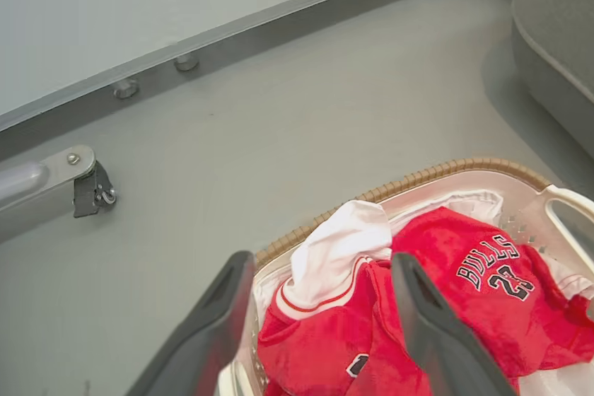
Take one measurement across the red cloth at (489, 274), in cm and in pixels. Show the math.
True size ≈ 16.2 cm
Edge pixels: (432, 210), (569, 363)
Apparent size = √((569 - 432)² + (363 - 210)²) = 205 px
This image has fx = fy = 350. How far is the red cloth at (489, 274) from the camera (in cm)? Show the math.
Distance = focal length × true size / apparent size = 350 × 16.2 / 205 = 27.7 cm
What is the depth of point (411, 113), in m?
0.508
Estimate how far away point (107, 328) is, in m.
0.405
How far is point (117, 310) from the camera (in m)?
0.412
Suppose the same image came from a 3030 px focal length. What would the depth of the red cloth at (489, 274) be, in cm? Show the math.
Distance = focal length × true size / apparent size = 3030 × 16.2 / 205 = 239.4 cm
